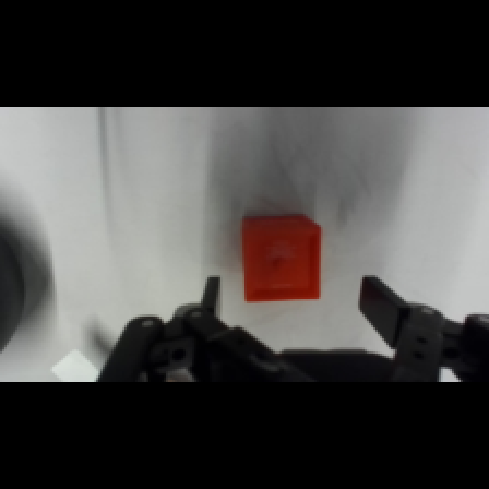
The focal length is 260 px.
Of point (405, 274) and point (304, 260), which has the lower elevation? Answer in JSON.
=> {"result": "point (405, 274)"}
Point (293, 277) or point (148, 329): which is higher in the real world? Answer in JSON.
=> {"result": "point (148, 329)"}
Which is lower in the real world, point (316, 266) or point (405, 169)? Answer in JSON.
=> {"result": "point (405, 169)"}
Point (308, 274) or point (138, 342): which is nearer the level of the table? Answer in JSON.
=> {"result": "point (308, 274)"}
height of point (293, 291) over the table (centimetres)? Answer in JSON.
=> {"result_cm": 4.9}
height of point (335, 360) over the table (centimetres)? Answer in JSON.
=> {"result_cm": 15.4}
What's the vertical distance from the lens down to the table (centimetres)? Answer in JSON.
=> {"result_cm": 22.8}
